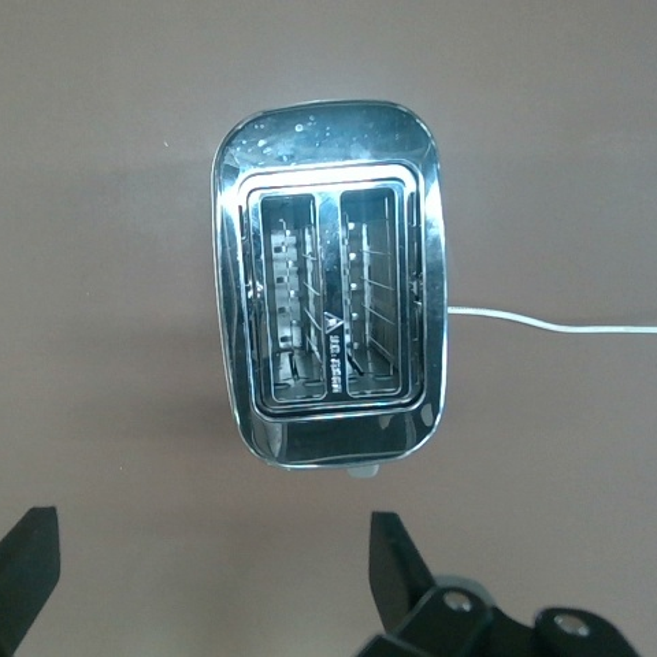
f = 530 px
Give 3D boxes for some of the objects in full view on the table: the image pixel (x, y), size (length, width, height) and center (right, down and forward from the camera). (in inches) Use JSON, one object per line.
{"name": "silver metal toaster", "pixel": [329, 242], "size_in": [9.6, 6.0, 7.3], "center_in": [-0.4, -1.4, 17.6]}

